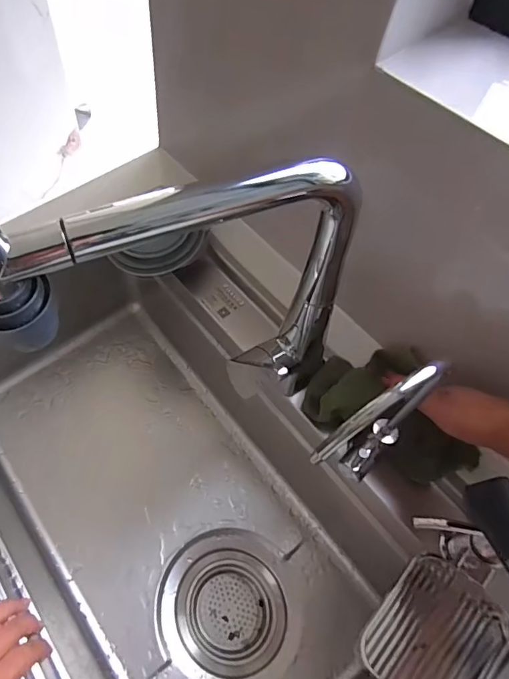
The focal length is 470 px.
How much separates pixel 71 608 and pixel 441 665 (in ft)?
1.360

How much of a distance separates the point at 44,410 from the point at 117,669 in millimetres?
362

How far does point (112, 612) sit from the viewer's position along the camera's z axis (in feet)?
1.966

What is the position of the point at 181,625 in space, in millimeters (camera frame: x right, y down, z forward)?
(-102, 369, 618)

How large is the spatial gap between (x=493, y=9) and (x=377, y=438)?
400 millimetres

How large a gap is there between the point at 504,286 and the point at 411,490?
263mm

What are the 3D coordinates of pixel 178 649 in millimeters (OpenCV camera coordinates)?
(-102, 389, 599)

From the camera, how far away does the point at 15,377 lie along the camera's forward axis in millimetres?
717

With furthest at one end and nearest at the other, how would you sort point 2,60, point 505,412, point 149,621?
point 2,60 > point 149,621 > point 505,412

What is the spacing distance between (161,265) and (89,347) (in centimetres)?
26.4

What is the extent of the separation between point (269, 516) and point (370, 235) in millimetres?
422

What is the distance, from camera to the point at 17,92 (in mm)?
1447

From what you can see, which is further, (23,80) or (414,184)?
(23,80)

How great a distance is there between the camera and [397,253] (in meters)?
0.683

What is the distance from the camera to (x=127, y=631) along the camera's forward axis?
59.3cm

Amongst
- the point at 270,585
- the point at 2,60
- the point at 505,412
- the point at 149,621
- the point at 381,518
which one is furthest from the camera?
the point at 2,60

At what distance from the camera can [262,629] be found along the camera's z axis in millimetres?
665

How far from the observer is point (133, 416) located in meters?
0.726

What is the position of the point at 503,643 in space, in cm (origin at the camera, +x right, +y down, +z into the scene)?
(20.2, 25.5, 44.6)

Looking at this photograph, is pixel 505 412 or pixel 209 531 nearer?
pixel 505 412

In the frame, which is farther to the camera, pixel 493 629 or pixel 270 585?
pixel 270 585

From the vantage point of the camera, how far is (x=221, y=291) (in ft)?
2.136

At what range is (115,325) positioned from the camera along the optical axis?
0.789 metres
